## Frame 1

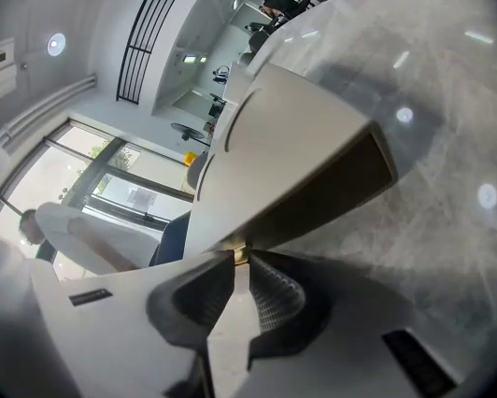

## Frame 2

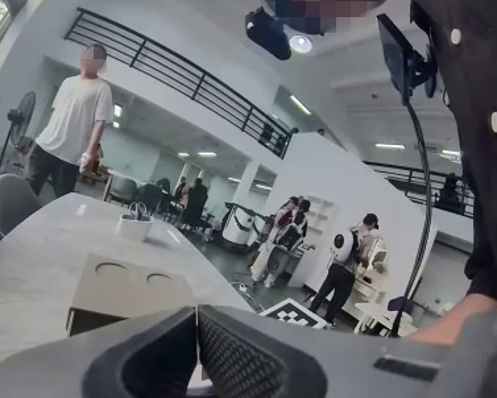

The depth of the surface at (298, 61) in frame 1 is 0.16 m.
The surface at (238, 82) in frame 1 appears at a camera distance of 0.37 m.
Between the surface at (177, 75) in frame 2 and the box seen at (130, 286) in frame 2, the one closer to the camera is the box seen at (130, 286) in frame 2.
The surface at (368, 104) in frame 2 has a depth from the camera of 6.38 m.
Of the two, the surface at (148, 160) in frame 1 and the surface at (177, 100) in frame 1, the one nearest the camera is the surface at (148, 160) in frame 1.
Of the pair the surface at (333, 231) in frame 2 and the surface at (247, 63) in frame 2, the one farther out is the surface at (247, 63) in frame 2.
